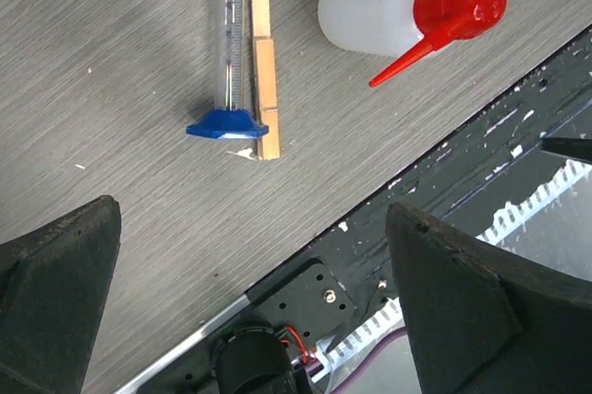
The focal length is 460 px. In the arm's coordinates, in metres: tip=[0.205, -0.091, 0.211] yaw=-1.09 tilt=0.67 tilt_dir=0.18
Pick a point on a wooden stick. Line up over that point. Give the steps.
Wooden stick: pixel (264, 47)
Where the gripper would land: (198, 119)
Gap right in the picture ≈ 0.048 m
Gap up in the picture ≈ 0.047 m
Picture right, in the arm's axes = (cos(yaw), sin(yaw)) = (cos(-1.09), sin(-1.09)) = (0.462, -0.887)
Picture up, in the arm's axes = (-sin(yaw), cos(yaw)) = (0.887, 0.462)
Move = gap right * picture right + gap up * picture up = 0.048 * (0.462, -0.887) + 0.047 * (0.887, 0.462) = (0.064, -0.021) m
Goal = tip + move = (0.205, -0.091) + (0.064, -0.021) = (0.269, -0.112) m
Length of the move = sqrt(0.064^2 + (-0.021)^2) = 0.067 m
Lined up before moving (within 0.02 m)? 0.067 >= 0.02, so no
